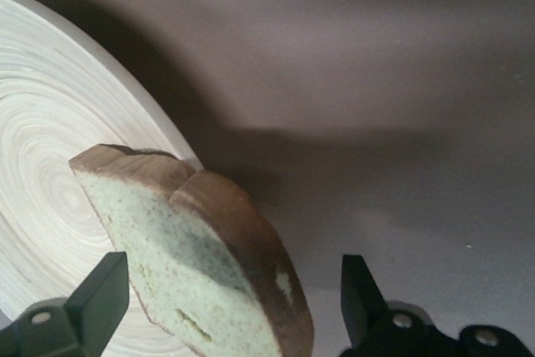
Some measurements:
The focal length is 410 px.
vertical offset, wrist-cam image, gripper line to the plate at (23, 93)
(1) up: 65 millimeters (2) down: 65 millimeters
1

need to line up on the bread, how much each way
Left: 9 millimeters and down: 1 millimeter

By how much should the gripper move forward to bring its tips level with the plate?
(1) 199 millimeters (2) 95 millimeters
2

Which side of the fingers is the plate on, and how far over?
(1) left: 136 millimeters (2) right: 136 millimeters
1

